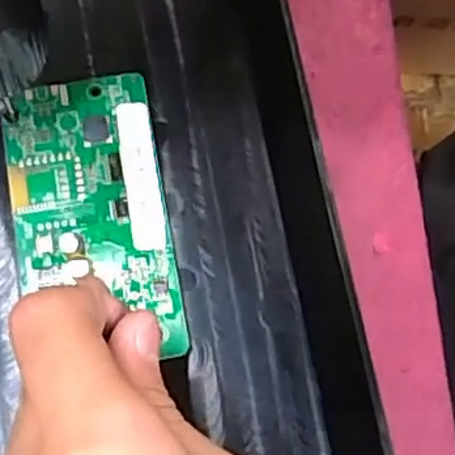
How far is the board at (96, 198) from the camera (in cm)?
23.6
